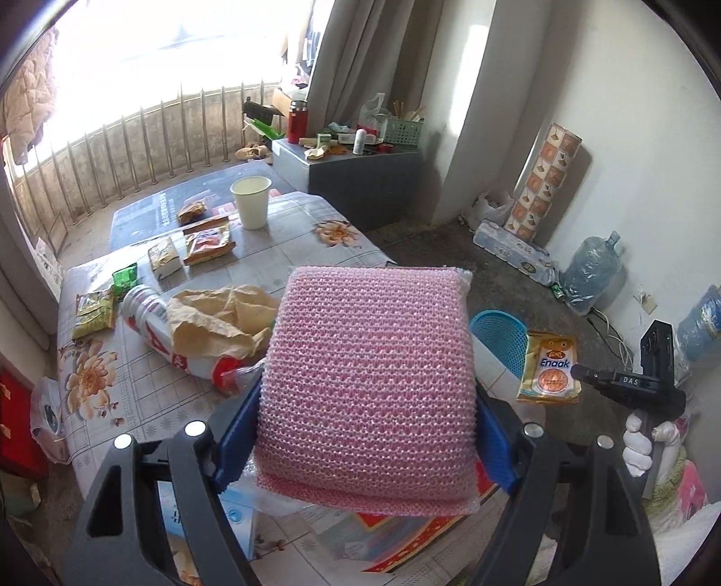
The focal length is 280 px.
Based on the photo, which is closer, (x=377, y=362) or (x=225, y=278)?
(x=377, y=362)

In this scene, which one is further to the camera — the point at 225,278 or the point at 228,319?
the point at 225,278

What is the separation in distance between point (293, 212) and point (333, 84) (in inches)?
34.32

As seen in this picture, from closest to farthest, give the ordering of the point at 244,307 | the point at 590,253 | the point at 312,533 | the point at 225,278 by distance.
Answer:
the point at 312,533 < the point at 244,307 < the point at 225,278 < the point at 590,253

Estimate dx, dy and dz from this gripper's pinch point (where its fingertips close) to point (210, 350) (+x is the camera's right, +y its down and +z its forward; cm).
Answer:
(-15.9, 1.5, 13.0)

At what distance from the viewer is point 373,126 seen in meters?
1.038

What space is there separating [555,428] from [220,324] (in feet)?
3.603

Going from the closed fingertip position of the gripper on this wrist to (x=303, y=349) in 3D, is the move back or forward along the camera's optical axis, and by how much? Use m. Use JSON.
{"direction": "back", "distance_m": 0.035}

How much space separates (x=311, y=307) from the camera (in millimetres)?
105

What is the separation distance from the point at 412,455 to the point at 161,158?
2220 millimetres

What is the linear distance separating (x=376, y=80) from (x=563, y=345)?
127.0 cm

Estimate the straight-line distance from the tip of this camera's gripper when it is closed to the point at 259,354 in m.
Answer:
0.198

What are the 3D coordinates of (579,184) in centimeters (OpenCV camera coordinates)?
(121.6, -65.8, 106.8)

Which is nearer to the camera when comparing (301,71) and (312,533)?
(312,533)

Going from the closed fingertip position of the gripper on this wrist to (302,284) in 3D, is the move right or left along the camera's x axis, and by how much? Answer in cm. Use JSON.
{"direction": "left", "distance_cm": 2.4}

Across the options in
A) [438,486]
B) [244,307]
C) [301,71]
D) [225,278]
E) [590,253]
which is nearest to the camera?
[438,486]

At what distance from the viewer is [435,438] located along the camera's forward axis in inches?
3.05

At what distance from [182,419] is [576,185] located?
181.9 centimetres

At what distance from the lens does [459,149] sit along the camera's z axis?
3.580 feet

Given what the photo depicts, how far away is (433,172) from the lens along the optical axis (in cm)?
123.5

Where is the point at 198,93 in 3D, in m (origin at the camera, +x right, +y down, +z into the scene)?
(-1.095, -1.413, 1.212)

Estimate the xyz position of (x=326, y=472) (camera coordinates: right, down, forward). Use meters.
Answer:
(-0.011, 0.056, 0.079)

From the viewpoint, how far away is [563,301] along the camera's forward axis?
121.5 cm

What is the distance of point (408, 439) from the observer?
0.258 ft

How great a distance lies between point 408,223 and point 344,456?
143.1 cm

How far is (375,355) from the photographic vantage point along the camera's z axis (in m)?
0.092

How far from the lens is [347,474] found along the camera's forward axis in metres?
0.078
